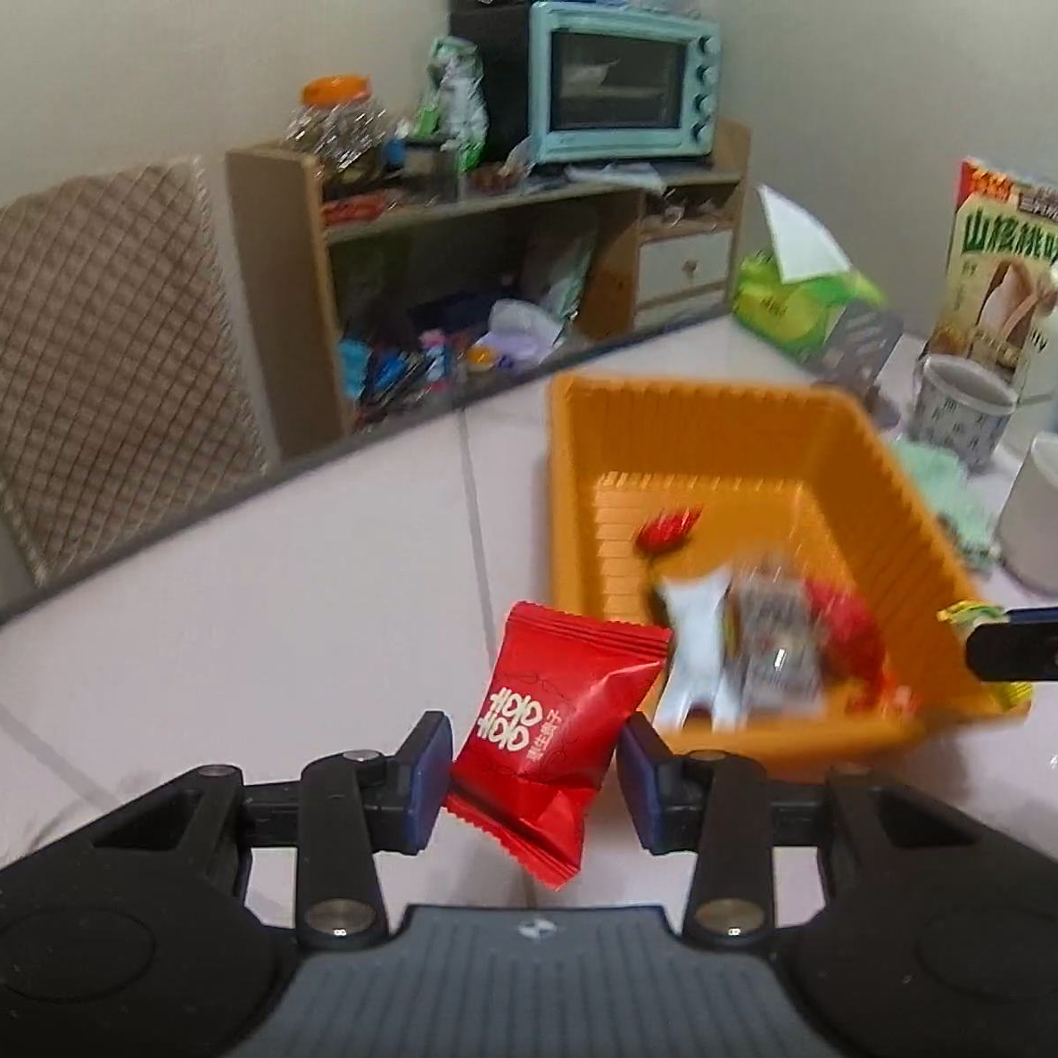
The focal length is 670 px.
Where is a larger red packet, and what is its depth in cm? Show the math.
Location: (531, 766)
Endpoints: (501, 843), (594, 620)
Span in pixels = sqrt((594 - 501)^2 + (843 - 620)^2) = 242 px
Physical span: about 5.6 cm
Depth = focal length * physical span / span in pixels = 670 * 5.6 / 242 = 15.5 cm
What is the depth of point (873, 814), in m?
0.077
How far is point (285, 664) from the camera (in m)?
0.333
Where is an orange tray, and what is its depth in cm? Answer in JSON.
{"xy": [788, 468], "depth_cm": 44.1}
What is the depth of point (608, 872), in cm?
25.7
